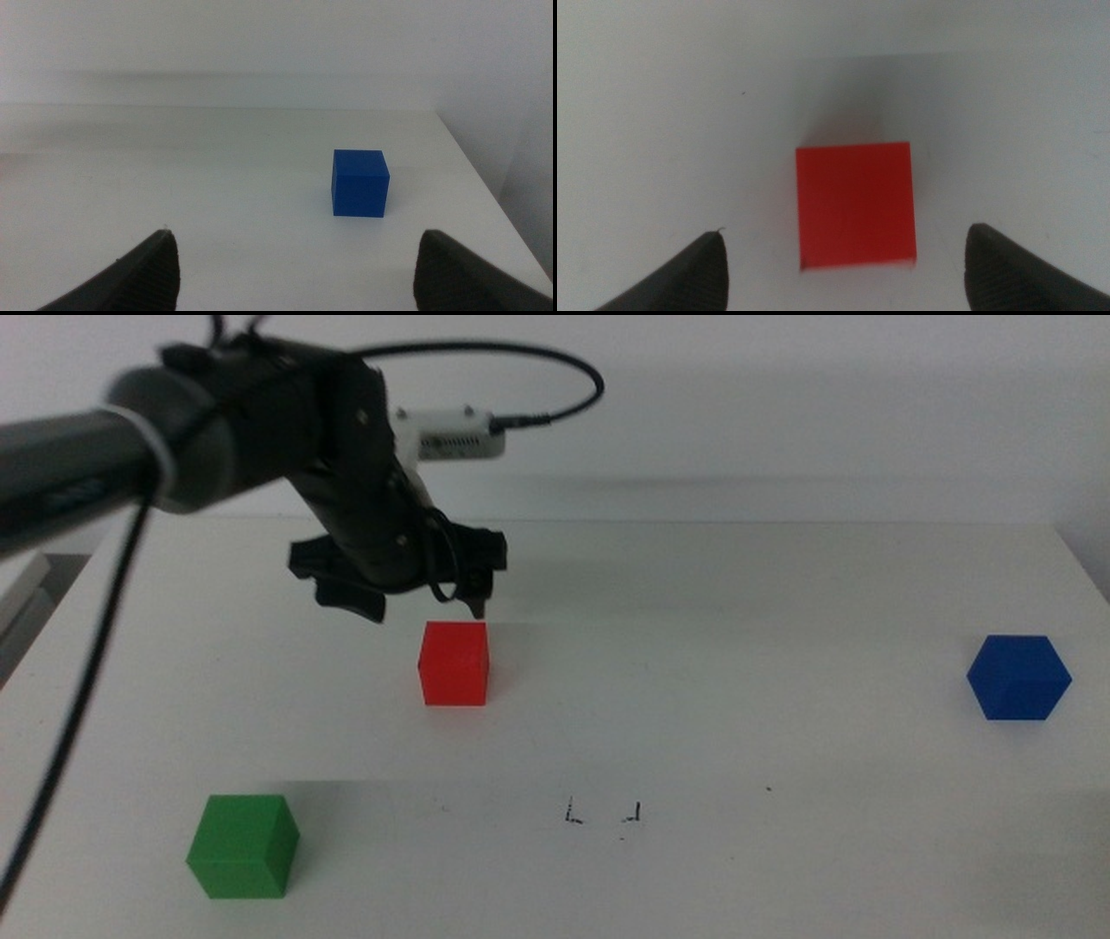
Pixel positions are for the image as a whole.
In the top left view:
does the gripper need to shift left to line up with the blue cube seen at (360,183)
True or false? false
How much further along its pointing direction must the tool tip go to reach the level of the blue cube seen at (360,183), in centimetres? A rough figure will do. 24 cm
